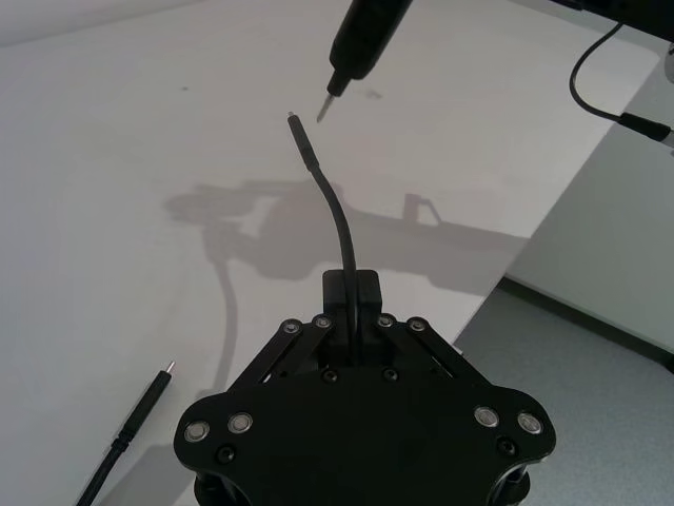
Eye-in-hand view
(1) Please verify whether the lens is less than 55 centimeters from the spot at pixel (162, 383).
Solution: Yes.
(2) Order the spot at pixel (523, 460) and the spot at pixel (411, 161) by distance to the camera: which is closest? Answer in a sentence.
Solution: It's the spot at pixel (523, 460).
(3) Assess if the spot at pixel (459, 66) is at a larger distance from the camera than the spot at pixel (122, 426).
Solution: Yes.
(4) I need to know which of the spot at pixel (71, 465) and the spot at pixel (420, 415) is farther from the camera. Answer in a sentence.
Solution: The farther one is the spot at pixel (71, 465).
